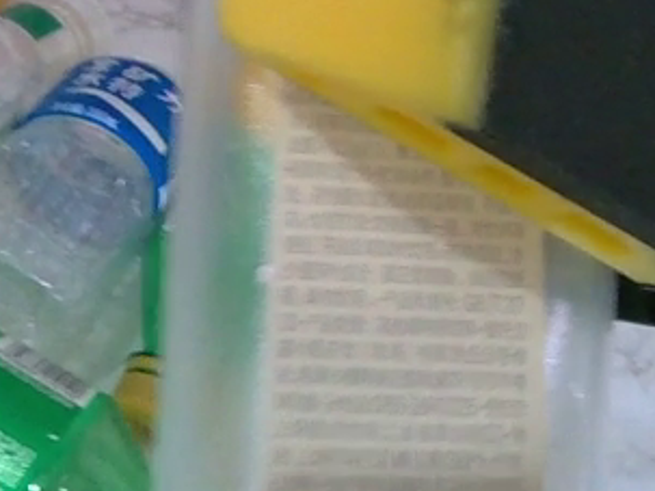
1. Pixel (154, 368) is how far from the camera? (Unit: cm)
~29.2 centimeters
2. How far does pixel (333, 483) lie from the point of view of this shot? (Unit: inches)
~3.9 inches
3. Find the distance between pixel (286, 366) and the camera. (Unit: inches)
~3.9 inches
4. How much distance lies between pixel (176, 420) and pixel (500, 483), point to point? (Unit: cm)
~3.9 centimeters
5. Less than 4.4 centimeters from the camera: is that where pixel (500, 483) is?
No
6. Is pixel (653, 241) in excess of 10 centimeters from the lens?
No
